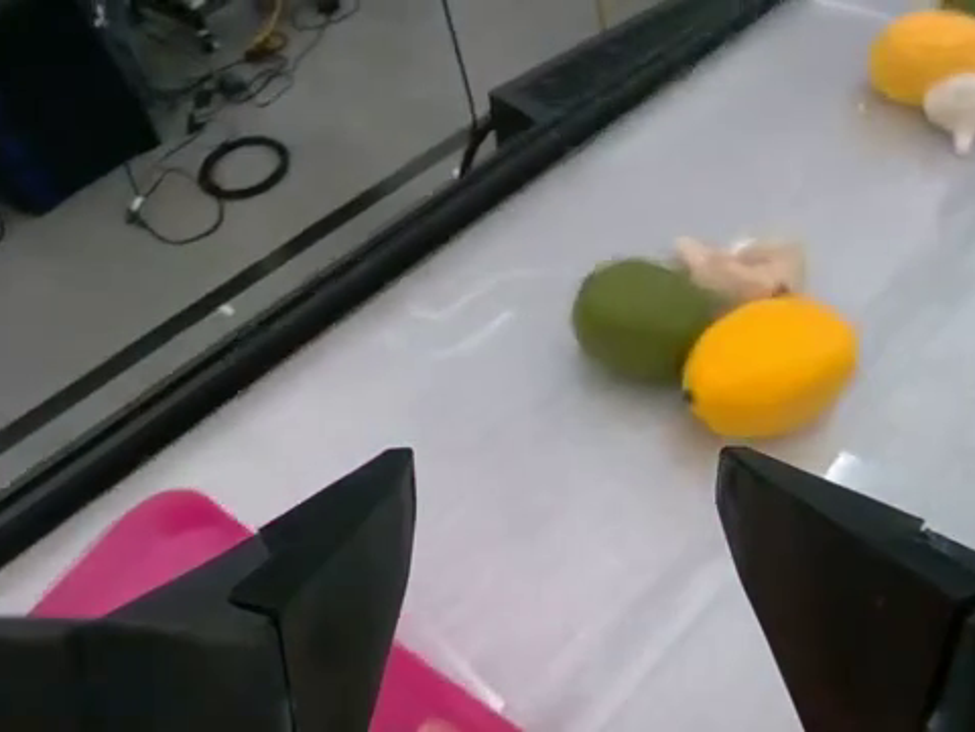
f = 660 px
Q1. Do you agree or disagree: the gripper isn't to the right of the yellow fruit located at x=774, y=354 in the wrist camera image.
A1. agree

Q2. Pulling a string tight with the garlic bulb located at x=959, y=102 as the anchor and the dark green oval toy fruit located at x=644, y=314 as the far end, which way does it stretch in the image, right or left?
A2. left

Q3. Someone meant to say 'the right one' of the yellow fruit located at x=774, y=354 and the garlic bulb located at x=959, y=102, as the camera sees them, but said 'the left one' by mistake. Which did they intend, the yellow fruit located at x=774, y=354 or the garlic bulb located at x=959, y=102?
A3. the garlic bulb

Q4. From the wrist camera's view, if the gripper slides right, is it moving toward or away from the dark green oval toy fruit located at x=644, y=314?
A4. toward

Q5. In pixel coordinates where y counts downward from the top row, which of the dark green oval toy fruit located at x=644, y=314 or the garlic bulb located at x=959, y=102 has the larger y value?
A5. the dark green oval toy fruit

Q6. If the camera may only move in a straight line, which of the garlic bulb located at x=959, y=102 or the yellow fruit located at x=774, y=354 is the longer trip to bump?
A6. the garlic bulb

